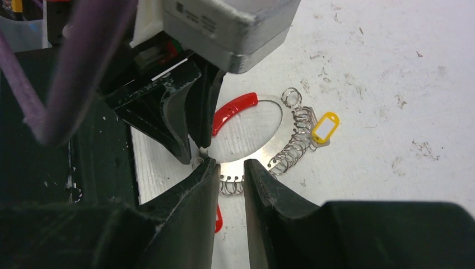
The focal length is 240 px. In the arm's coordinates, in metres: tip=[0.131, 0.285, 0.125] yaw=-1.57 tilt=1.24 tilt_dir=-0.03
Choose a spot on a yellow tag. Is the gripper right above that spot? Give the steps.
Yellow tag: at (329, 123)
Where the gripper would land: (223, 191)
Error right in the image ≈ 0.131 m
Error up in the image ≈ 0.086 m
Image right, in the arm's axes = (cos(yaw), sin(yaw)) = (cos(-1.57), sin(-1.57)) = (0.001, -1.000)
Image up, in the arm's axes = (-sin(yaw), cos(yaw)) = (1.000, 0.001)
Move = error right × image right + error up × image up = 0.131 × (0.001, -1.000) + 0.086 × (1.000, 0.001) = (0.086, -0.131) m
Goal = tip + move = (0.131, 0.285) + (0.086, -0.131) = (0.217, 0.154) m
Length of the move = √(0.086² + (-0.131)²) = 0.157 m
Lined up (within 0.02 m)? 0.157 ≥ 0.02, so no
